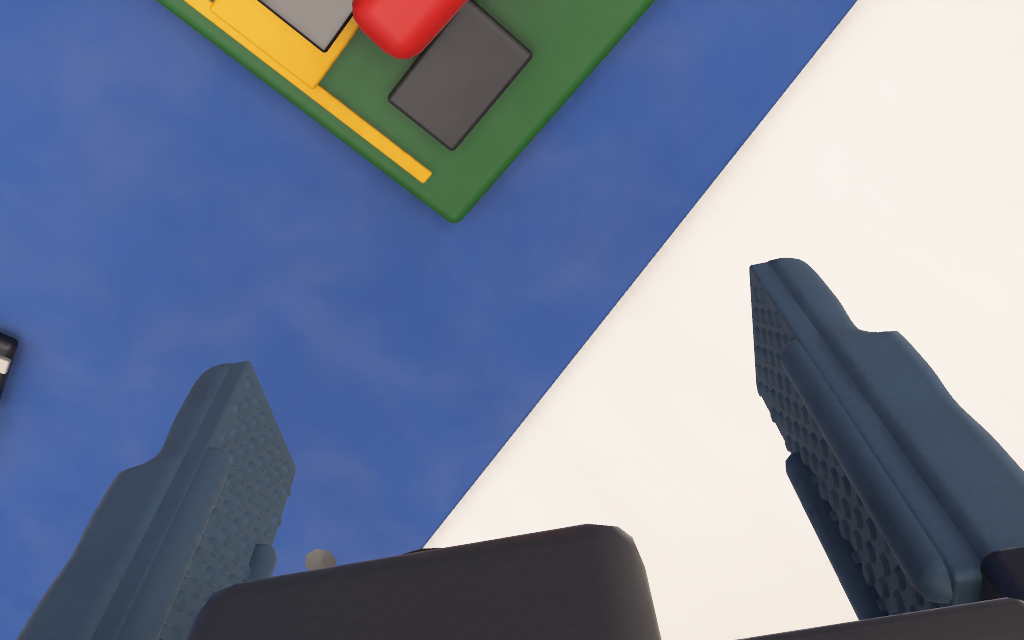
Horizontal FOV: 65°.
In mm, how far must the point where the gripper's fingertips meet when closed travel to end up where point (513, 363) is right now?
217

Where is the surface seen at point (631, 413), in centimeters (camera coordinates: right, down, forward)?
(5.9, 4.7, 40.1)

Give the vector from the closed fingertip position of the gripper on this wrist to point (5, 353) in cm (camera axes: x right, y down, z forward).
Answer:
(-22.3, 0.4, 19.8)

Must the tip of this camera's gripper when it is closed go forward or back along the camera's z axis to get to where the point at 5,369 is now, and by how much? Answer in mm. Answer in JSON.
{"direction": "forward", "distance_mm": 198}

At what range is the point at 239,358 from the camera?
0.369 metres

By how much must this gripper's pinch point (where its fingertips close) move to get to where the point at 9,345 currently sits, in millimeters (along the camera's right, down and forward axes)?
(-220, 1, 197)

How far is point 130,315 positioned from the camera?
357mm

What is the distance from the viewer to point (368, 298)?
35.6cm

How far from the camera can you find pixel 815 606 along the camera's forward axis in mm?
475

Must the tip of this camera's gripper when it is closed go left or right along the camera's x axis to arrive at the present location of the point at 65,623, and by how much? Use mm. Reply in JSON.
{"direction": "left", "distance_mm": 55}

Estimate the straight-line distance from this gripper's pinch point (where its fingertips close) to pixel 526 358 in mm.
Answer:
216

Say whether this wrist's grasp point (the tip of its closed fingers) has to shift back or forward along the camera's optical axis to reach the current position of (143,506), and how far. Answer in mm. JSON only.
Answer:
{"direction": "back", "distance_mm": 39}

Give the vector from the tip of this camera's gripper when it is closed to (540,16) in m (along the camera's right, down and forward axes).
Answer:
(0.011, -0.119, 0.132)

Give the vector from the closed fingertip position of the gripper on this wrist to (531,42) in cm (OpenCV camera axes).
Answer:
(0.8, -11.2, 13.6)

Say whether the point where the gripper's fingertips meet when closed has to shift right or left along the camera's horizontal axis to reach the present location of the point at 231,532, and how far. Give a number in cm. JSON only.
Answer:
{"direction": "left", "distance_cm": 4.5}

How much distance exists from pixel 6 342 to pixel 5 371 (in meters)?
0.013

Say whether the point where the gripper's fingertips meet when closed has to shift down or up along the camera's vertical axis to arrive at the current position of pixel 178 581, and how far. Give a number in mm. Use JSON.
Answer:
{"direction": "down", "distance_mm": 25}

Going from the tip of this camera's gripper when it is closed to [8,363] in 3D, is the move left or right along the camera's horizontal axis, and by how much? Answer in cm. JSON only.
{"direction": "left", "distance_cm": 22.1}
